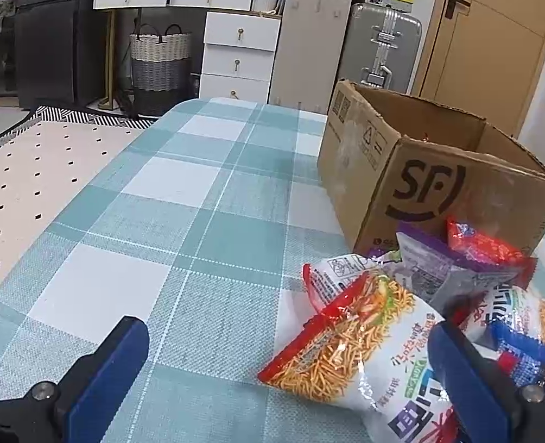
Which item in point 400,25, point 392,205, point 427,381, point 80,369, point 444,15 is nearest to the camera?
point 80,369

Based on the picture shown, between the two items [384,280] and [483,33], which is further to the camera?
[483,33]

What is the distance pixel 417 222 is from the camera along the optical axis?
0.23 m

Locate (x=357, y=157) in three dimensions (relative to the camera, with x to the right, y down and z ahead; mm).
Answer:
(66, -50, 252)

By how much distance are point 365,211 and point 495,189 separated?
0.350 feet

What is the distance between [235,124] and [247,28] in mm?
1189

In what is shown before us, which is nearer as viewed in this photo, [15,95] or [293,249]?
[293,249]

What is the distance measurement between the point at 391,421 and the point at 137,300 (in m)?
0.16

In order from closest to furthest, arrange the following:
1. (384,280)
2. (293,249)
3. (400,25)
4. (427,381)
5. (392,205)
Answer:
(427,381) → (384,280) → (392,205) → (293,249) → (400,25)

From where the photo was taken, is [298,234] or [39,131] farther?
[39,131]

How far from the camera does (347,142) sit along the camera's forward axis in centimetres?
27.8

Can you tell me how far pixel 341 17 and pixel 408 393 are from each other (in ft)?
5.14

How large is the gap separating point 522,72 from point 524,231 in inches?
91.69

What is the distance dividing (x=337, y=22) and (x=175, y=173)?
1373 millimetres

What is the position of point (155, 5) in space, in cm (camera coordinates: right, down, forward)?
(-56.9, -102.4, 127.5)

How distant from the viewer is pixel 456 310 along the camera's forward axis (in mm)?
185

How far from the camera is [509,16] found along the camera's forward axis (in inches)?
57.88

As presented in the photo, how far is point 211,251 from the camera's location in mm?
237

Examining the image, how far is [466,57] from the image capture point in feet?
5.60

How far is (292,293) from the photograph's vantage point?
21.8 cm

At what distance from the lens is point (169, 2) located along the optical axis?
1.29 meters

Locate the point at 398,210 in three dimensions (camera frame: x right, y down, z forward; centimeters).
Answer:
(8.8, -0.8, 22.3)

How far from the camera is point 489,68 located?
171.2cm
